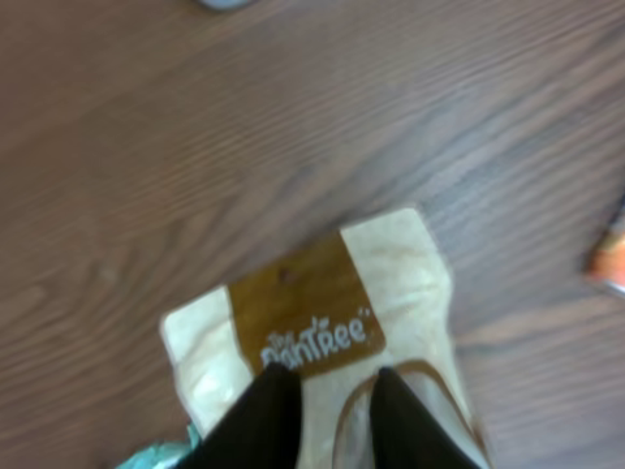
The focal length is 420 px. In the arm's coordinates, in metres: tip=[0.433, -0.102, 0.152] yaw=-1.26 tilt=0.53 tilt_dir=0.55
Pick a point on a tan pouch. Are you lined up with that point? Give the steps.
Tan pouch: at (331, 306)
Where the gripper would land: (361, 320)
Error right in the picture ≈ -0.015 m
Error up in the picture ≈ 0.006 m
Picture right, in the arm's axes = (cos(yaw), sin(yaw)) = (cos(-1.26), sin(-1.26)) = (0.306, -0.952)
Picture up, in the arm's axes = (-sin(yaw), cos(yaw)) = (0.952, 0.306)
Move = error right × picture right + error up × picture up = -0.015 × (0.306, -0.952) + 0.006 × (0.952, 0.306) = (0.001, 0.016) m
Goal = tip + move = (0.433, -0.102) + (0.001, 0.016) = (0.434, -0.086) m
Distance to move = √(0.001² + 0.016²) = 0.016 m
Lined up (within 0.02 m)? 0.016 < 0.02, so yes
